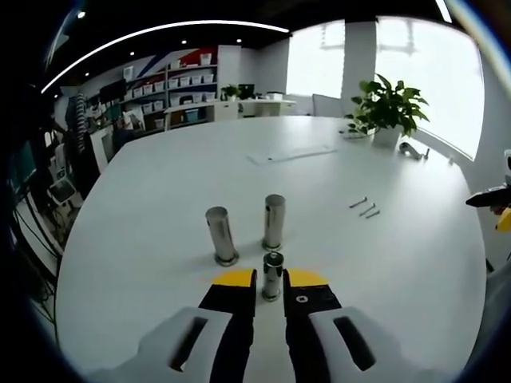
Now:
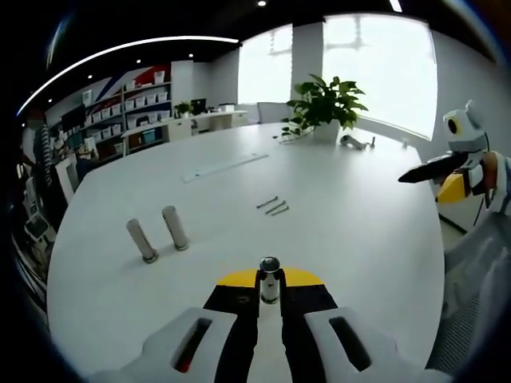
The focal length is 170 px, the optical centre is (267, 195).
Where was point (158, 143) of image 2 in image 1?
[202, 122]
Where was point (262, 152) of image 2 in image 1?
[332, 145]
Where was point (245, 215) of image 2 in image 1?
[339, 214]
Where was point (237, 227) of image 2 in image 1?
[334, 226]
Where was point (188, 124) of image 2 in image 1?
[234, 108]
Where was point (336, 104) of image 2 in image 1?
[399, 109]
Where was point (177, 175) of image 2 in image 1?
[244, 156]
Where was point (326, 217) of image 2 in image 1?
[410, 227]
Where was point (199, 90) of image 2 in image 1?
[246, 76]
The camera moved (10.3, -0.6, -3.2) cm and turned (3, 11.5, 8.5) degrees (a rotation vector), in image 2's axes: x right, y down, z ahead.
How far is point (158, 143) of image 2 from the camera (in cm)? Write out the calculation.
In image 1: (202, 122)
Lens distortion: too large to triangulate
Depth ≈ 385.8 cm
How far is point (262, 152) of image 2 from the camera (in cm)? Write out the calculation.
In image 1: (332, 145)
Lens distortion: too large to triangulate
Depth ≈ 60.8 cm
